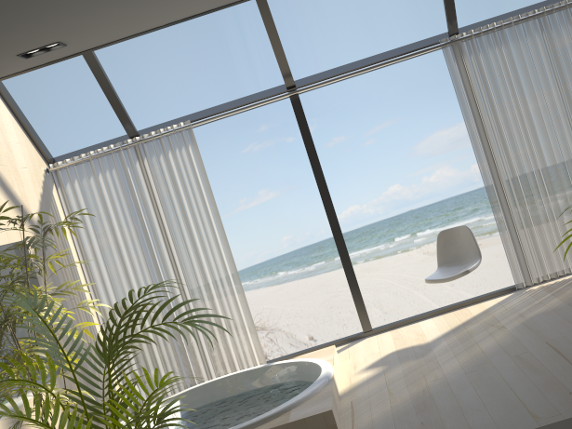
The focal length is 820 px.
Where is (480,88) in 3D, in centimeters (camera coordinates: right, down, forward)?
(154, -99, 642)

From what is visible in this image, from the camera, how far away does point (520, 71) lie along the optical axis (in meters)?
6.42

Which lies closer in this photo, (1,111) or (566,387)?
(566,387)

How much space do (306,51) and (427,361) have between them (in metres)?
12.2

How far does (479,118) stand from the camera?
6426 millimetres

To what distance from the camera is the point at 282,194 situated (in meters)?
16.9

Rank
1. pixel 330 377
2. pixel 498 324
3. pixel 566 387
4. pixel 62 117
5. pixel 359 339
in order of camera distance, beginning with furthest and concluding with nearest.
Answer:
pixel 62 117 > pixel 359 339 > pixel 498 324 > pixel 330 377 > pixel 566 387

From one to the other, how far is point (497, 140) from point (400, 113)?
10.4 meters

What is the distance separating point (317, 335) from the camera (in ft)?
55.7

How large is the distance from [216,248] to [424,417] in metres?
2.80

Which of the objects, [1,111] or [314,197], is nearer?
[1,111]

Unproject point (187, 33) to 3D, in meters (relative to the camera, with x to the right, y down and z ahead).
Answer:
(-1.99, -3.68, 16.69)

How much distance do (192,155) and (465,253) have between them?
2284 millimetres

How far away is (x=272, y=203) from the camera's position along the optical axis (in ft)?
55.4

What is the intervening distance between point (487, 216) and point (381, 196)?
2.18 m

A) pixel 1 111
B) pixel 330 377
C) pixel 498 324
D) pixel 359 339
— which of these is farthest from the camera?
pixel 359 339

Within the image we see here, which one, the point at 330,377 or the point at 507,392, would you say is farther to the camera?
the point at 330,377

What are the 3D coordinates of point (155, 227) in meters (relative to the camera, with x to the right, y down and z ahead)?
(-1.04, 0.10, 6.65)

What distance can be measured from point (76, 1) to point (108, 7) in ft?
1.16

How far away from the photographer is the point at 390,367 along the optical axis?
218 inches

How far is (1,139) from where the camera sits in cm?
599

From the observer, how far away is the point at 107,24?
5.52m

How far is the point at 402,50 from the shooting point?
21.5 feet
